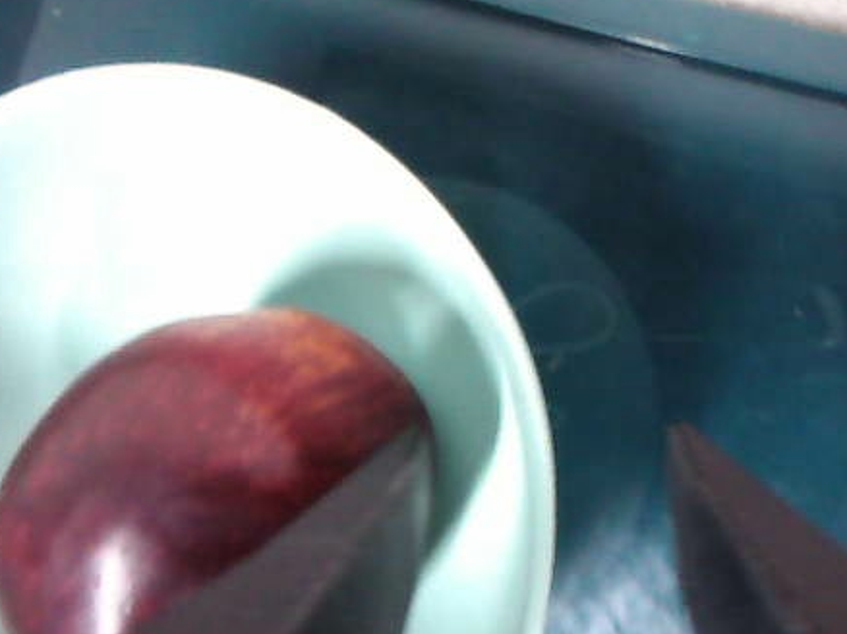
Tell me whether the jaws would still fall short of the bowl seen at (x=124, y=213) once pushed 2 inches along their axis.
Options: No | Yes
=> No
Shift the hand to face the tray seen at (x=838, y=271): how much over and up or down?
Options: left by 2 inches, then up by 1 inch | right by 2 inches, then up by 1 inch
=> right by 2 inches, then up by 1 inch
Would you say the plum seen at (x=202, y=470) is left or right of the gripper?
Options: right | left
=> left
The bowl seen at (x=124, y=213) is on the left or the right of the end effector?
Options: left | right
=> left
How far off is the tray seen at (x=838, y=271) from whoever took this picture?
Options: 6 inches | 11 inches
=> 6 inches
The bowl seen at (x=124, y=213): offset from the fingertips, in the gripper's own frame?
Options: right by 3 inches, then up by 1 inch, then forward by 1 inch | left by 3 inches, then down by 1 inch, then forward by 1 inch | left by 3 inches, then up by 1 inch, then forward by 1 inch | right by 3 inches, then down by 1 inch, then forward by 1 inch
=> left by 3 inches, then up by 1 inch, then forward by 1 inch
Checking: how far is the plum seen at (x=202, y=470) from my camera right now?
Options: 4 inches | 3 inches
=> 4 inches
